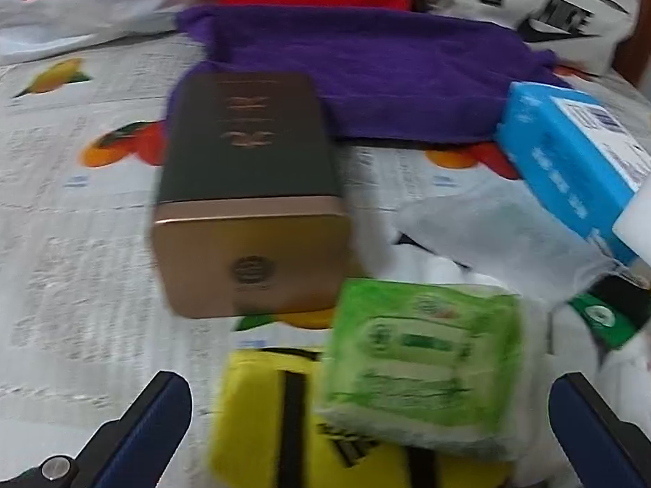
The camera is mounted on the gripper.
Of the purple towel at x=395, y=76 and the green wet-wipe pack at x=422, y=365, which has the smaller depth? the green wet-wipe pack
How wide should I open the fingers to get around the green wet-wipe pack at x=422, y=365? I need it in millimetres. roughly 70mm
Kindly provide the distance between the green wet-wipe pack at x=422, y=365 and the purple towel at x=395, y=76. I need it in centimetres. roughly 31.0cm
